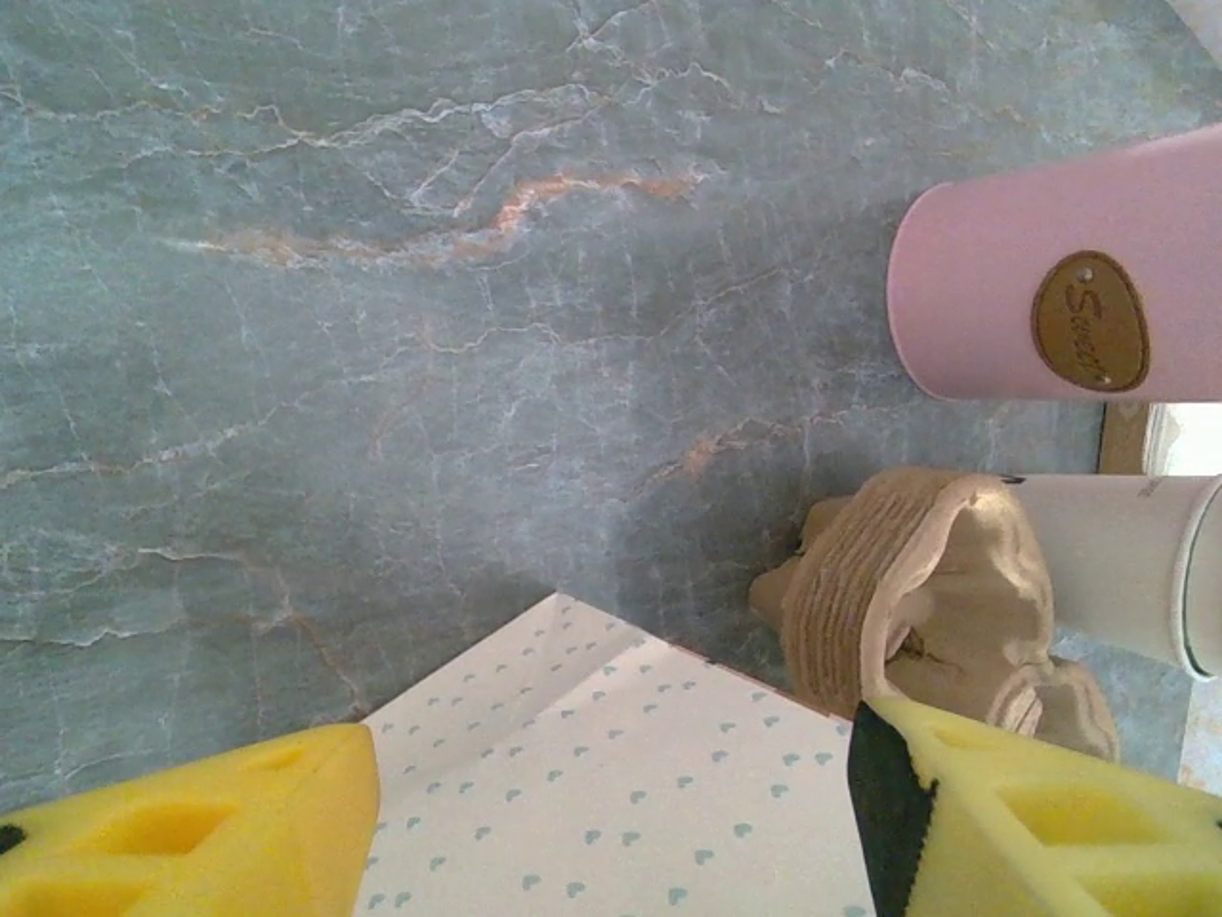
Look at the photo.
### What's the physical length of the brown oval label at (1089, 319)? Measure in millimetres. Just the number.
54

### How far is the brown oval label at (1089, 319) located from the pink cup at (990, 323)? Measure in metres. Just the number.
0.039

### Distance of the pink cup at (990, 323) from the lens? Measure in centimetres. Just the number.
31.0

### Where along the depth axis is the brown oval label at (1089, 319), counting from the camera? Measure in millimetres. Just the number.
277

